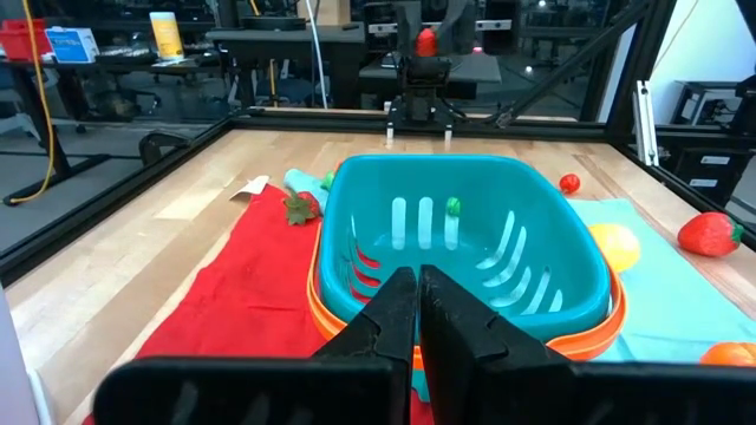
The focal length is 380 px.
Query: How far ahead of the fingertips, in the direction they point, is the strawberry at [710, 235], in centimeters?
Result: 24.4 cm
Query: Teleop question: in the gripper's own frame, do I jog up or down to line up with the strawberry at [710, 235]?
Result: Down
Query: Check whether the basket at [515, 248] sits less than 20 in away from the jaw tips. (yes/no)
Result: Yes
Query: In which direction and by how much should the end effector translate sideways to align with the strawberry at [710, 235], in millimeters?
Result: Right 309 mm
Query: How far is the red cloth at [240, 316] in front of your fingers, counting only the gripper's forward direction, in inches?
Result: 5.9 in
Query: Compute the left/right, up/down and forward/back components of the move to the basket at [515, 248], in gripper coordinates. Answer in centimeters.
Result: Right 10.4 cm; down 8.2 cm; forward 20.2 cm
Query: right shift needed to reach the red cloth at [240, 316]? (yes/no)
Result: No
